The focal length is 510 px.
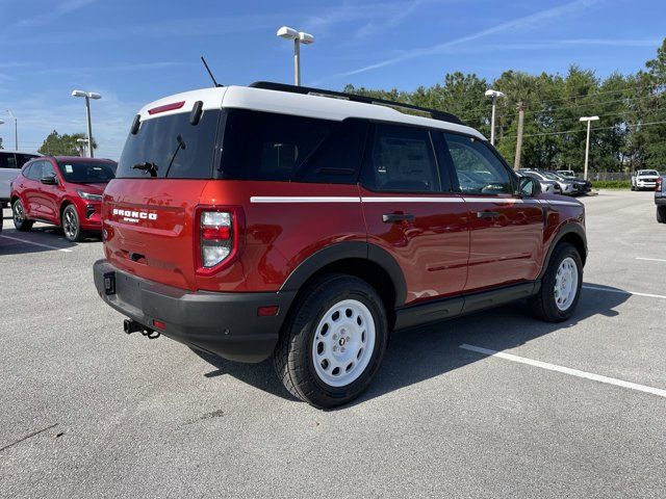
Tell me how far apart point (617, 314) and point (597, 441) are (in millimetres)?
3211

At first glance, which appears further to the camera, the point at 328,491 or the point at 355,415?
the point at 355,415

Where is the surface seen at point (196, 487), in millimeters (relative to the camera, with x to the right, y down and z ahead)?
(-654, 1137, 2443)

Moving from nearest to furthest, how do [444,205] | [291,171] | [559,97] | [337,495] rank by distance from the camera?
[337,495], [291,171], [444,205], [559,97]

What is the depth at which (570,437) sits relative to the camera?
2.96 m

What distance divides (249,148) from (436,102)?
259 feet

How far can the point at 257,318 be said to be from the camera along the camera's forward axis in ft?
9.44

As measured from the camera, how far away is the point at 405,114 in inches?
152

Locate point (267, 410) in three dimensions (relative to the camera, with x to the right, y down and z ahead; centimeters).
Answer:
(-41, 102, 325)

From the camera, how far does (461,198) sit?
13.2 ft

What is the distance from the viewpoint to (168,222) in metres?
3.00

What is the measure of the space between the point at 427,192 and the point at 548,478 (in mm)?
2024

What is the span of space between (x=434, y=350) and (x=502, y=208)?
1.35 m

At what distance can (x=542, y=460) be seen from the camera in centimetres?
272

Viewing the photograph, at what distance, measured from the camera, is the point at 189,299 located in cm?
284

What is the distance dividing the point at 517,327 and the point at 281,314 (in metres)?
3.05

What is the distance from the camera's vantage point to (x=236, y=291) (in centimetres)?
283

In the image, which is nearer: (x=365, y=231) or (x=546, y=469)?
(x=546, y=469)

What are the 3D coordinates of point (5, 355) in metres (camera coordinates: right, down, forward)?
(-2.65, 0.86, 4.14)

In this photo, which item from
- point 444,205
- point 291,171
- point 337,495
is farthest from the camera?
point 444,205

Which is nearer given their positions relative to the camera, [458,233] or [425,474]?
[425,474]

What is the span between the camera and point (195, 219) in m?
2.81

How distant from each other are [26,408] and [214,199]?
188cm
